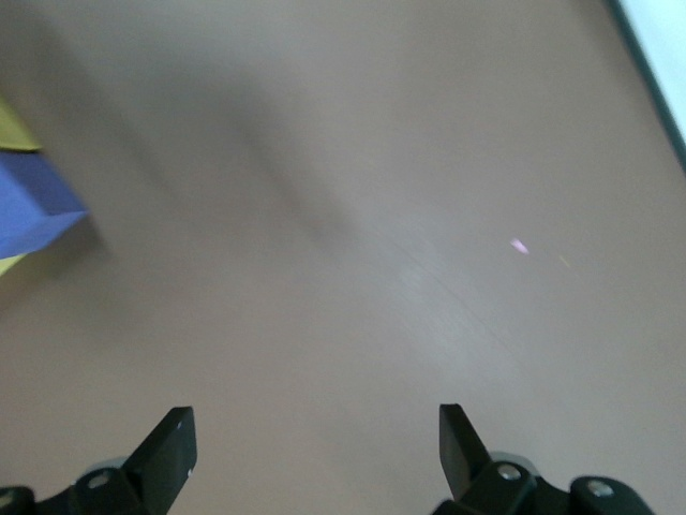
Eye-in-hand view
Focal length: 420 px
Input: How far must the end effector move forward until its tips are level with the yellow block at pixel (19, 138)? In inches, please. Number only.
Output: 7.8
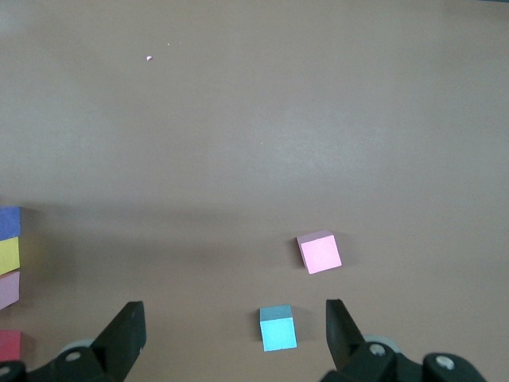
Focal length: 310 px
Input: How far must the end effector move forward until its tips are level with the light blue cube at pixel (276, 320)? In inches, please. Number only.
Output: 15.1
